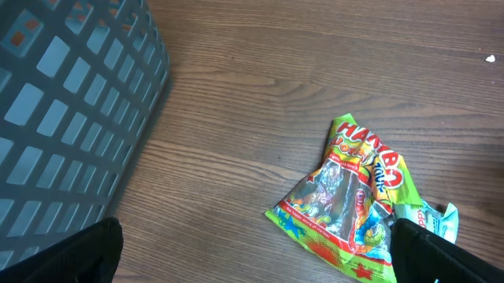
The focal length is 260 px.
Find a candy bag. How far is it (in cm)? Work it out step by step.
Location: (333, 212)
Edges: (322, 257), (398, 154)
Size in pixels = sqrt((398 - 322)^2 + (257 - 154)^2) = 128 px
Real size ≈ 13.5 cm
Distance = focal length * real size / size in pixels = 260 * 13.5 / 128 = 27.4 cm
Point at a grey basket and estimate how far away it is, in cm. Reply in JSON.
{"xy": [84, 61], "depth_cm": 19.6}
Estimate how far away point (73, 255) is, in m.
0.066
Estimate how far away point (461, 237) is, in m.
0.279
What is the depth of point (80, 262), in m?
0.068
